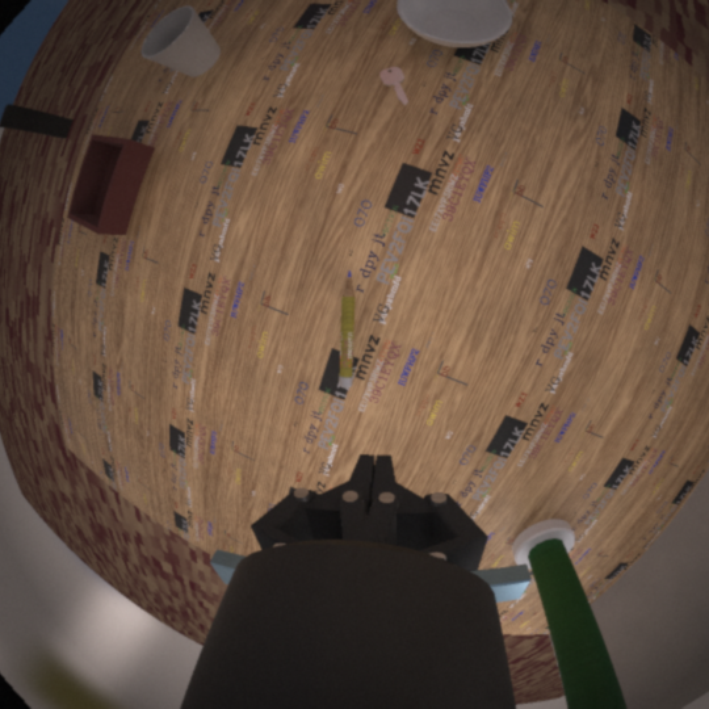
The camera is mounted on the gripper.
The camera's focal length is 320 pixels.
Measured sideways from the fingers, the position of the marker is 4.1 centimeters left.
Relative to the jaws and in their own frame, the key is 0.2 centimeters right, 25.3 centimeters up and 21.2 centimeters forward.
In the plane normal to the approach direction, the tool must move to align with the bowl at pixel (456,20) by 6.6 centimeters right and 35.0 centimeters up.
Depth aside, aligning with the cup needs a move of 22.5 centimeters left and 33.0 centimeters up.
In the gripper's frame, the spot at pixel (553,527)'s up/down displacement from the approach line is 24.2 centimeters down.
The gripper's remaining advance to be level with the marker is 18.4 centimeters.
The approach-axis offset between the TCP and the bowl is 21.6 centimeters.
